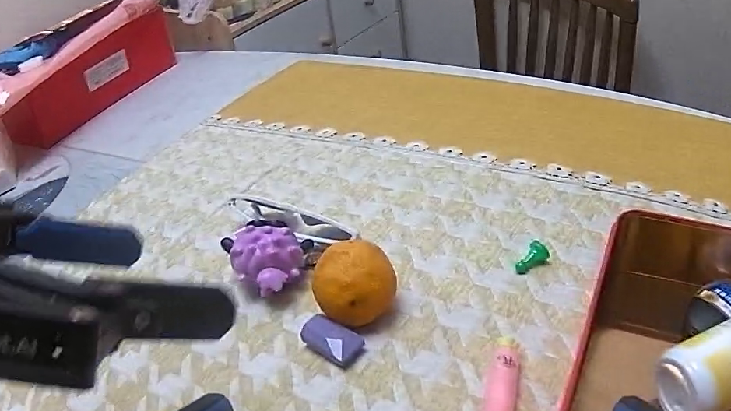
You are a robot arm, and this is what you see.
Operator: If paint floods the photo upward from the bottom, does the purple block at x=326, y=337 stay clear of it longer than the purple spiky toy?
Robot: No
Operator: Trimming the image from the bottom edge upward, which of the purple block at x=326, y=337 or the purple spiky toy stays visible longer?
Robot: The purple spiky toy
